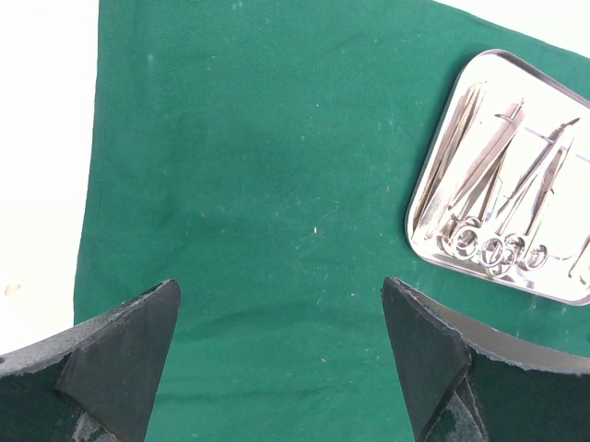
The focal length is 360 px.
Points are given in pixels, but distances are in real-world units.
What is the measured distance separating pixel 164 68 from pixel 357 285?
19.6 cm

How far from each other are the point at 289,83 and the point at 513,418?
21.3 centimetres

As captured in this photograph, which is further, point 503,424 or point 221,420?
point 221,420

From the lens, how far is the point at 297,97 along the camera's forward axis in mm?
233

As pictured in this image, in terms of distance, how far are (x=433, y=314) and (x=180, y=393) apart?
214mm

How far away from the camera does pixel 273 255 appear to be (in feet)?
0.819

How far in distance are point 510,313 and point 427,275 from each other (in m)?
0.104

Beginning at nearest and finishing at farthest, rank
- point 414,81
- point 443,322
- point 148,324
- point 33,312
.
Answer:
1. point 443,322
2. point 148,324
3. point 33,312
4. point 414,81

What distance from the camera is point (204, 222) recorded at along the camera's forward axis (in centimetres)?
23.1

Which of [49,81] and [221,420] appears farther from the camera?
[221,420]

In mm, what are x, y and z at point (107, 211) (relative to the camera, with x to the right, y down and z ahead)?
(-116, -8, 214)

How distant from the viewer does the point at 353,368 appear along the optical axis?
288 mm

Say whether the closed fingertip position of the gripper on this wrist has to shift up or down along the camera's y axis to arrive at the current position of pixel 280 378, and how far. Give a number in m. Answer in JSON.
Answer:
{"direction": "down", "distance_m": 0.093}

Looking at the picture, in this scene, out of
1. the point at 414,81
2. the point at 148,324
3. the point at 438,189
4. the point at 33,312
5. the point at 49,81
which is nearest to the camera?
the point at 148,324

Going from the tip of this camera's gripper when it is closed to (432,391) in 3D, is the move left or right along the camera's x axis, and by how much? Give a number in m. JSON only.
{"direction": "right", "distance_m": 0.044}

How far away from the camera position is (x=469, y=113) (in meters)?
0.270

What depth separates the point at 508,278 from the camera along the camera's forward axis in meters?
0.315

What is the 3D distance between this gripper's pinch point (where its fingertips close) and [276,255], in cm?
10.3

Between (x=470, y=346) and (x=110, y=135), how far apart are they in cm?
21.1

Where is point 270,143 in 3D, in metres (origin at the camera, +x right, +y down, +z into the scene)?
(-0.020, -0.053, 0.234)

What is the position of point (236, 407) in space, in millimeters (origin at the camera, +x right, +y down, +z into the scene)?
(-48, 137, 265)

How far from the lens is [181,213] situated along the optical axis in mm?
226

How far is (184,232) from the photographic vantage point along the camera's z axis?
0.229 m

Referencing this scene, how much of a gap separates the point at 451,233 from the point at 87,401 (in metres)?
0.267

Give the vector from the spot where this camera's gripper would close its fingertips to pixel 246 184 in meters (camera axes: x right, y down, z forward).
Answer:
(-0.027, -0.050, 0.086)

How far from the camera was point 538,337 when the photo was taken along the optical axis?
0.343 metres
